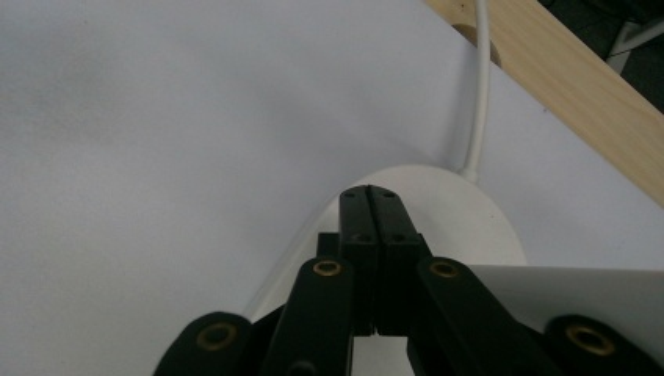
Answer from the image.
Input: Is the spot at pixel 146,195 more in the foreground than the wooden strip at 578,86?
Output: Yep.
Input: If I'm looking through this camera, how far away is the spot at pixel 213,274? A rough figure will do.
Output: Somewhere near 140mm.
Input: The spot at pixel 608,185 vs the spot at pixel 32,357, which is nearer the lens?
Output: It's the spot at pixel 32,357.
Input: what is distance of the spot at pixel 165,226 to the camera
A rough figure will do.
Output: That's 139mm.
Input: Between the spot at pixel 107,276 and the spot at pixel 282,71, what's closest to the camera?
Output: Closer: the spot at pixel 107,276
